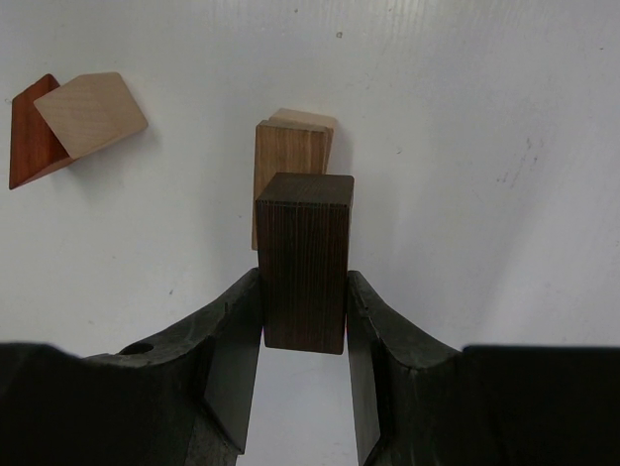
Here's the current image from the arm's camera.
In the depth comparison of the point at (x=333, y=190) and the point at (x=157, y=355), the closer one is the point at (x=157, y=355).
From where the picture was taken, the point at (x=59, y=74) is about 20.2 cm away.
Measured point to point, the point at (x=157, y=355) and the point at (x=265, y=128) are 11.3 cm apart.
Comparing how far the point at (x=265, y=128) and the point at (x=112, y=331) are from the camera, the farther is the point at (x=112, y=331).
